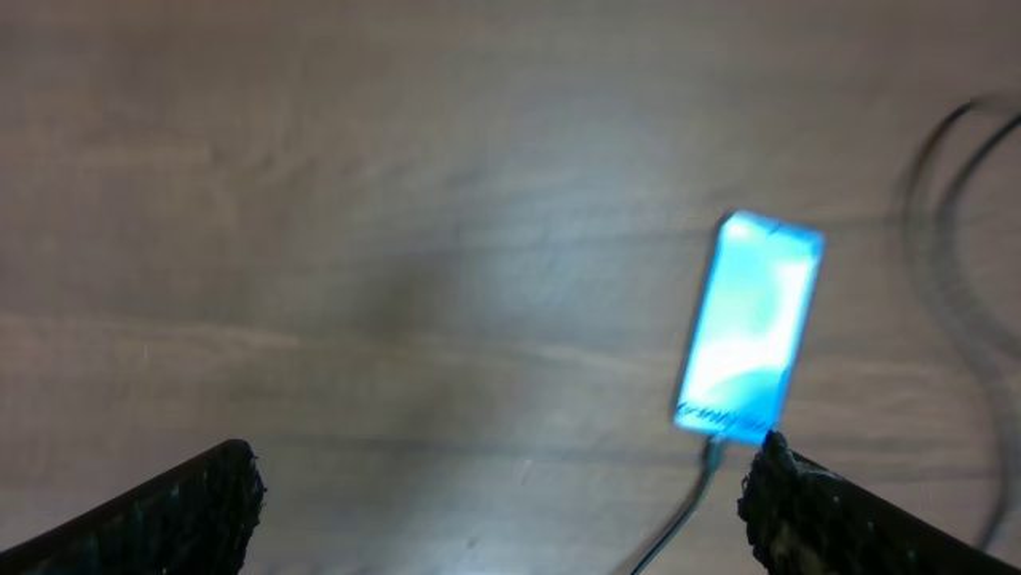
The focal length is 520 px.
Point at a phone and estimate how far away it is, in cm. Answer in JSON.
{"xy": [768, 253], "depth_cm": 37.4}
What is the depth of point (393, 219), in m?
0.363
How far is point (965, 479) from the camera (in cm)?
39.3
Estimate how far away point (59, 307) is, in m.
0.347
